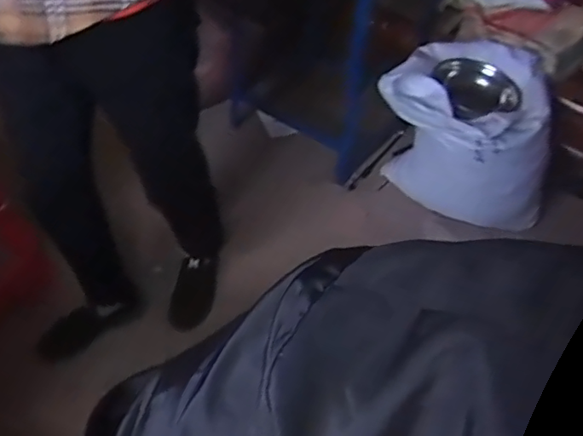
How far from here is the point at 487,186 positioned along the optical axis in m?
1.59

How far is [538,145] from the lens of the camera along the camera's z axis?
1.45m

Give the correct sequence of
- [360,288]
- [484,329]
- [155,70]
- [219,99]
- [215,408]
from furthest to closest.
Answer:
1. [219,99]
2. [155,70]
3. [215,408]
4. [360,288]
5. [484,329]

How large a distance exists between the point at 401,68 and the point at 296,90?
22.65 inches

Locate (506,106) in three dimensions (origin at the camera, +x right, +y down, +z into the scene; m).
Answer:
(0.560, -0.292, 1.514)

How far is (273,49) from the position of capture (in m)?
1.79

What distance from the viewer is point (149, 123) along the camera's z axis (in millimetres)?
1036

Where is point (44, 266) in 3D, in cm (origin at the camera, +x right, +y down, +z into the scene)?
(-54.2, 10.6, 127.9)

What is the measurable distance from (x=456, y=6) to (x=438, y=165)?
1.614ft

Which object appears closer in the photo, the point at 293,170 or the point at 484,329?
the point at 484,329

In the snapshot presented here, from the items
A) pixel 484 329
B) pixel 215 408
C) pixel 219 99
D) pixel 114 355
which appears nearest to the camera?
pixel 484 329

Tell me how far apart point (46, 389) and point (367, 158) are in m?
1.17

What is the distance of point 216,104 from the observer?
193.9 cm

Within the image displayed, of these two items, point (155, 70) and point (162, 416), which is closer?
point (162, 416)

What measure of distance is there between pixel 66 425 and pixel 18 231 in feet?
1.53

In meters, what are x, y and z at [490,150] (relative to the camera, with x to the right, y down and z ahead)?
(0.494, -0.168, 1.445)

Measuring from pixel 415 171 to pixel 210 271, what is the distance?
0.69 metres

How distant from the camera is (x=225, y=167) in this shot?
2067mm

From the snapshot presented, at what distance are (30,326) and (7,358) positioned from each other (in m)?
0.08

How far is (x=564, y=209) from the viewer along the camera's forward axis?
6.111 feet

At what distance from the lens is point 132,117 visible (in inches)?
39.90

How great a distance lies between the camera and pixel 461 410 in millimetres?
218

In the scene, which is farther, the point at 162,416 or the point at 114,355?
the point at 114,355
